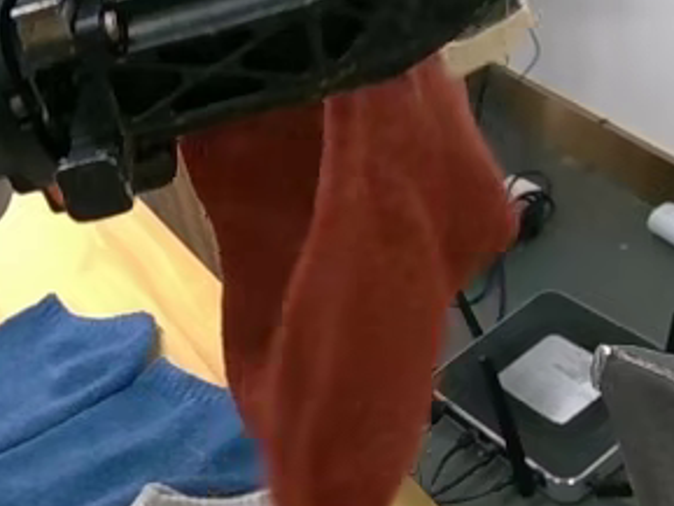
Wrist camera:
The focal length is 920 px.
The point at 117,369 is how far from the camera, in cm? 42.7 cm.
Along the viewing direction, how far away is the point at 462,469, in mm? 1171 mm.
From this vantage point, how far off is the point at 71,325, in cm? 46.9 cm.
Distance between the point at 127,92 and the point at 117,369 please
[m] 0.285 m.
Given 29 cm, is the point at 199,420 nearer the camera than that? No.
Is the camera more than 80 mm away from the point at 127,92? Yes.
